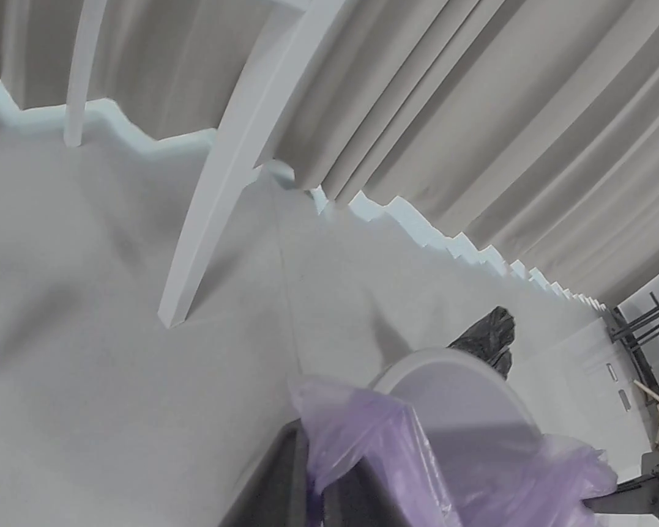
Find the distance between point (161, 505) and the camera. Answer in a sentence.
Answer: It's about 23.7 centimetres away.
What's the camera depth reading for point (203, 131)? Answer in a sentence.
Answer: I'd estimate 59.2 centimetres.
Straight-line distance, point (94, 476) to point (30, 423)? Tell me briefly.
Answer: 8.2 centimetres
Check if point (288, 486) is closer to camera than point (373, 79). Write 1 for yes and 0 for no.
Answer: 1
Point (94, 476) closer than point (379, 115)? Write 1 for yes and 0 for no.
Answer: 1
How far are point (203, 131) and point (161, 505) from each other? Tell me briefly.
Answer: 63.0 centimetres
